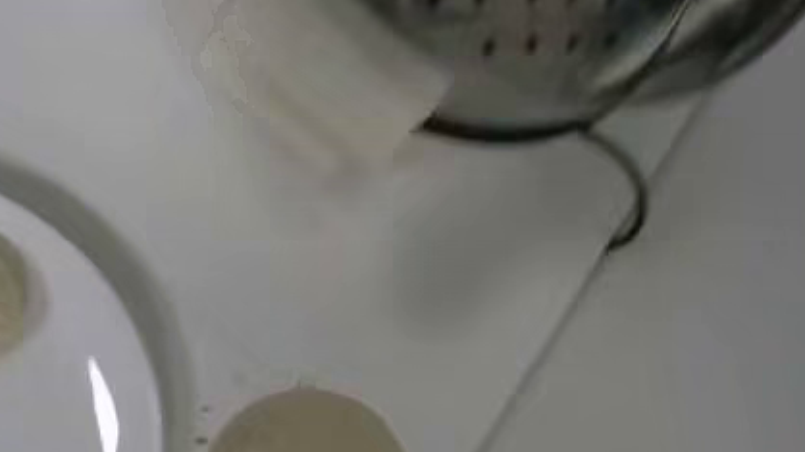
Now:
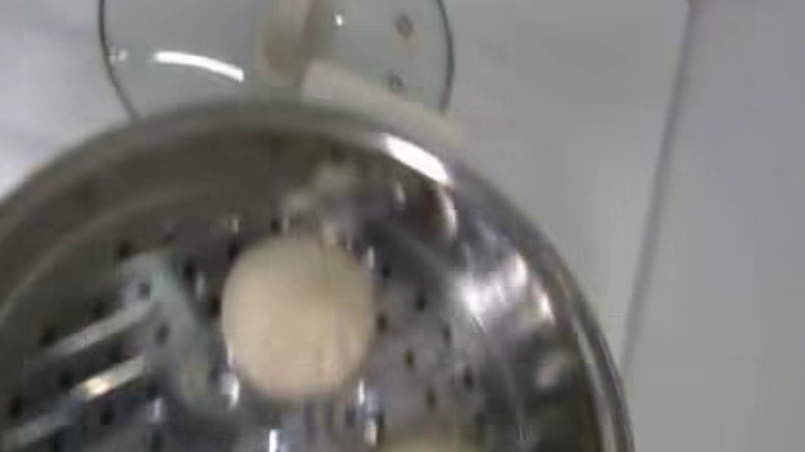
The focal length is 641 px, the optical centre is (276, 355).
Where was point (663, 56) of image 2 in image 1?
out of view
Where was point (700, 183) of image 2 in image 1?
out of view
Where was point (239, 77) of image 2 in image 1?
out of view
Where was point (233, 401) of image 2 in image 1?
out of view
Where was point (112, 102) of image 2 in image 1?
out of view
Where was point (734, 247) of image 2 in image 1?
out of view
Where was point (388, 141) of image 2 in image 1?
out of view
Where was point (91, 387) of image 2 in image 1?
out of view
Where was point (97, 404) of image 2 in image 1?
out of view
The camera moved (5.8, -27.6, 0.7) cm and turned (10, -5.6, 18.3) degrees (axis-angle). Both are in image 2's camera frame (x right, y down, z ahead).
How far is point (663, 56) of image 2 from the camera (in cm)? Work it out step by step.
In image 1: out of view, so can't triangulate
Depth by eye ≈ 58.4 cm
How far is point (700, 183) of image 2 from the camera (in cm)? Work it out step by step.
In image 1: out of view, so can't triangulate
Depth by eye ≈ 56.0 cm
